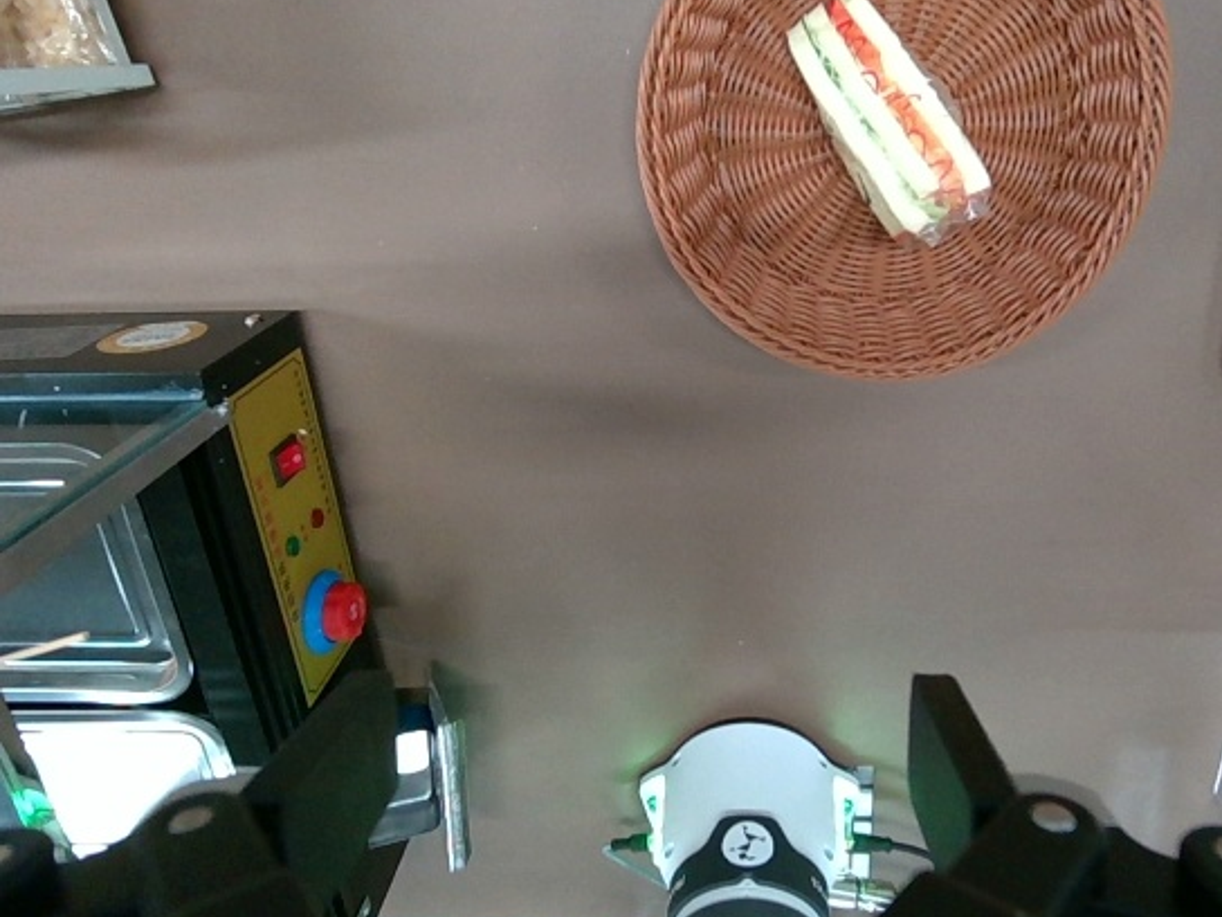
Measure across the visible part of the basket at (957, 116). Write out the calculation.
Real size ≈ 28.9 cm
Edges: (639, 116), (1166, 116)
Size in pixels = 1166 − 639 = 527 px
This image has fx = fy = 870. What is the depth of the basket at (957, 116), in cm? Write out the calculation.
Depth = focal length × real size ÷ size in pixels = 870 × 28.9 ÷ 527 = 47.7 cm
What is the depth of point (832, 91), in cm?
46.3
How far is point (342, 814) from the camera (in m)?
0.13
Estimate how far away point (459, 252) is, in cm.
57.8
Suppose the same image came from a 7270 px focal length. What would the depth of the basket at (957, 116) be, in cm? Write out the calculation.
Depth = focal length × real size ÷ size in pixels = 7270 × 28.9 ÷ 527 = 398.7 cm
